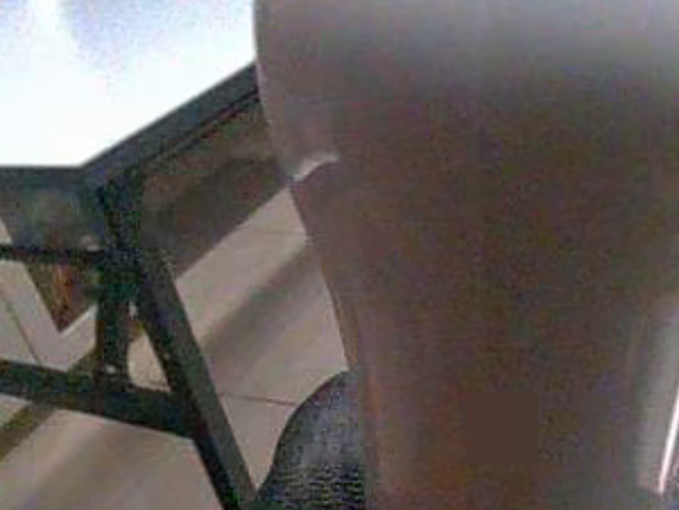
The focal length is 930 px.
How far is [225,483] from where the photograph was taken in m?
0.681

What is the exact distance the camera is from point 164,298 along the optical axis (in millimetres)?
602

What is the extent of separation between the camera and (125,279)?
593 mm

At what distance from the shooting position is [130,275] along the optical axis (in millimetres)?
588

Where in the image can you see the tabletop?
(10,62)

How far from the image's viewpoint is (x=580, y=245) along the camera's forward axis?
5.4 centimetres
